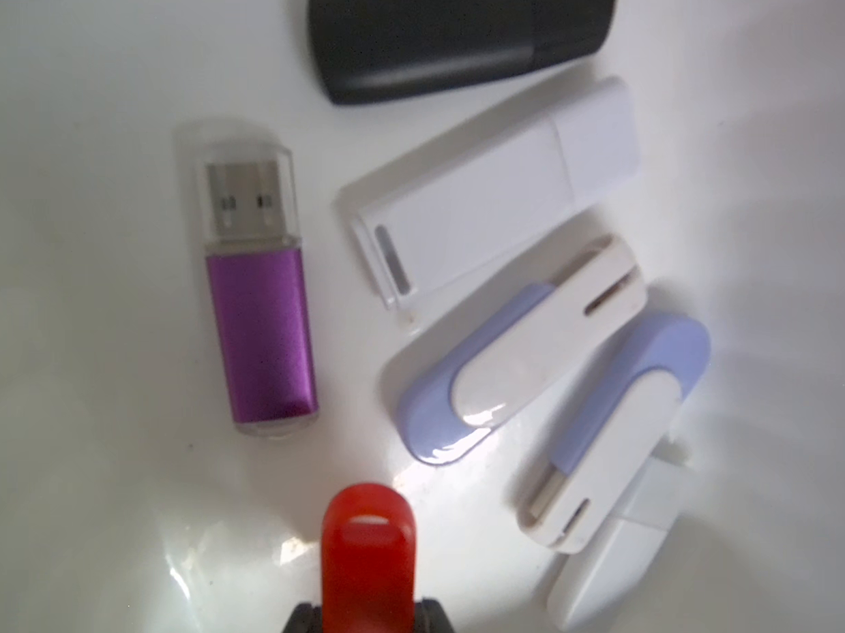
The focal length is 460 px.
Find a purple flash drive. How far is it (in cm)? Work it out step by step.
Pixel: (252, 241)
Opposite edges: (211, 293), (304, 283)
Span in pixels = sqrt((304 - 211)**2 + (293 - 283)**2) = 94 px
Physical span ~ 1.6 cm
Distance from the camera = focal length * physical span / span in pixels = 460 * 1.6 / 94 = 7.8 cm
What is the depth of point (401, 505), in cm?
7.8
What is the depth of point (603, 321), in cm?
9.8
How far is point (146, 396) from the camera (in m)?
0.092
